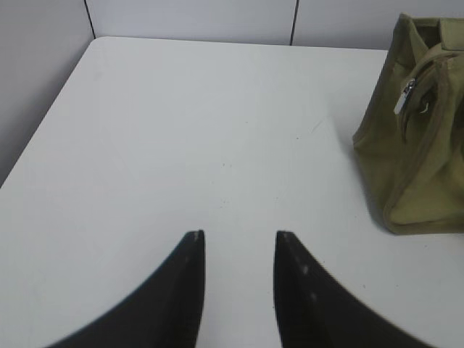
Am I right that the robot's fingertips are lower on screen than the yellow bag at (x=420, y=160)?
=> Yes.
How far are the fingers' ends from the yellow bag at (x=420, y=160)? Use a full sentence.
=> Right now, the yellow bag at (x=420, y=160) is 27.7 centimeters from the gripper tips.
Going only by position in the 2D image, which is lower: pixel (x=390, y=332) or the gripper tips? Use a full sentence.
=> In the 2D image, pixel (x=390, y=332) appears lower than the gripper tips.
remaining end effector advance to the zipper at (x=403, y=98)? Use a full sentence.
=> In the pointing direction, the distance still to close between the jaws and the zipper at (x=403, y=98) is 24.6 centimeters.
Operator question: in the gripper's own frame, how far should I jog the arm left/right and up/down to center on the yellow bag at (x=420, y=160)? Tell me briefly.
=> You'd move 17.1 centimeters right and 4.1 centimeters down.
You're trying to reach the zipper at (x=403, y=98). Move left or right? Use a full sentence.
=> Relative to the gripper, the zipper at (x=403, y=98) is on the right.
